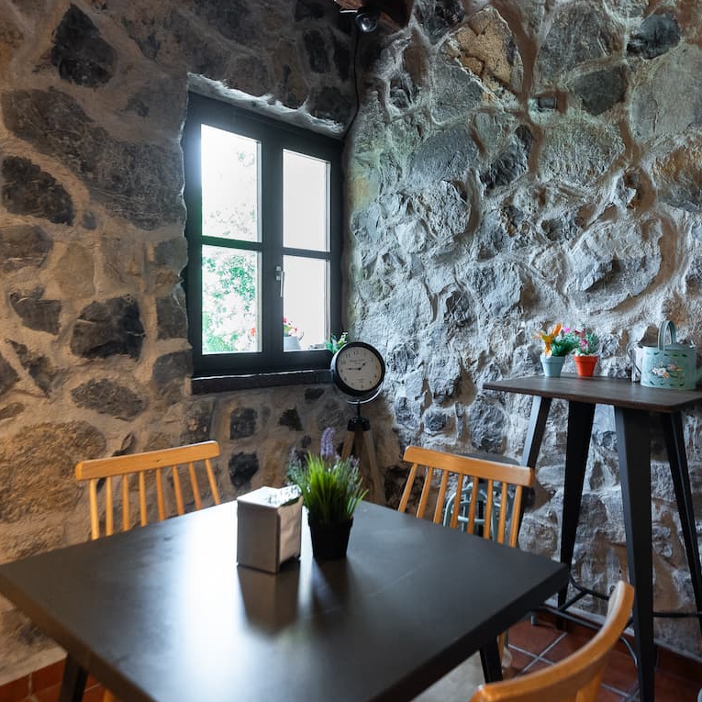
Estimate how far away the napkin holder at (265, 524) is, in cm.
115.5
